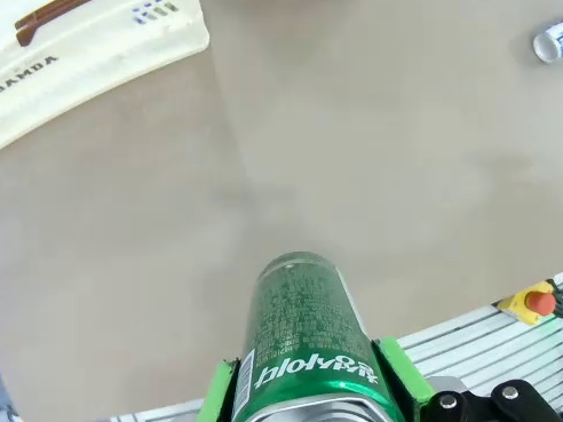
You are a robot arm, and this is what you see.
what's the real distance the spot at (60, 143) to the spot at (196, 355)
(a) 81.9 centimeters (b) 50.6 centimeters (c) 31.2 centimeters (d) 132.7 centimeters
c
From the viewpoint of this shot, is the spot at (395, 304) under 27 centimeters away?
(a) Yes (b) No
b
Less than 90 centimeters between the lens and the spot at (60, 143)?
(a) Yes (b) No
a
